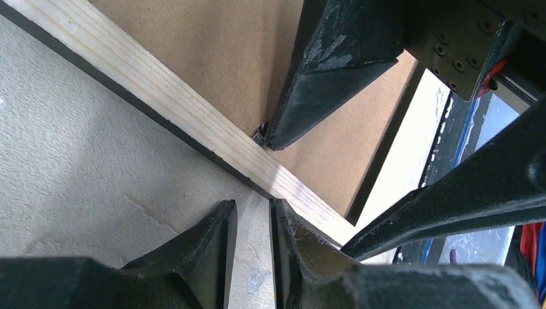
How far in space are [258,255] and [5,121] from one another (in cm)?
13.0

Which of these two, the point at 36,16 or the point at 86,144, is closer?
the point at 36,16

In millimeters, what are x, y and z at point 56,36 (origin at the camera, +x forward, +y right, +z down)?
(81, -60, -33)

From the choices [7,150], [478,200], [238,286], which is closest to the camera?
[478,200]

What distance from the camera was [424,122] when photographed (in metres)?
0.293

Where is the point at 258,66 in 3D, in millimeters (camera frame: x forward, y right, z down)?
(139, -7, -41)

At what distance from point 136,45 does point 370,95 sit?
0.513 feet

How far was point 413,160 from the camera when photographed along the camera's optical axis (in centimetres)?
28.9

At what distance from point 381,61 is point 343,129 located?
2.41 inches

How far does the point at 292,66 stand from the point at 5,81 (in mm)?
94

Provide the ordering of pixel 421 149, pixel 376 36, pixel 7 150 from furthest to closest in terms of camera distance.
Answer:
pixel 421 149 > pixel 376 36 > pixel 7 150

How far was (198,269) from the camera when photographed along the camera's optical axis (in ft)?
0.233

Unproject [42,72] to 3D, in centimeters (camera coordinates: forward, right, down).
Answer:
(9.4, -7.4, -2.6)

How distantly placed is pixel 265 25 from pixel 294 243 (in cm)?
10.0

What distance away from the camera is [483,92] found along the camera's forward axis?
11.9 cm

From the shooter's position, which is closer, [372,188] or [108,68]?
[108,68]

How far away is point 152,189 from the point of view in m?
0.124

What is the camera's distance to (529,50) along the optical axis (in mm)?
102

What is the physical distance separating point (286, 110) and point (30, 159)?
9.3 cm

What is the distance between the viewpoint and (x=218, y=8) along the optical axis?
0.121m

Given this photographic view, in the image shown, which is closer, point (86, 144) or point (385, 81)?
point (86, 144)

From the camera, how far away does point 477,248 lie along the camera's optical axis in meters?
0.474

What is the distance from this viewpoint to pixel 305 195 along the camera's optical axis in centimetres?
16.1
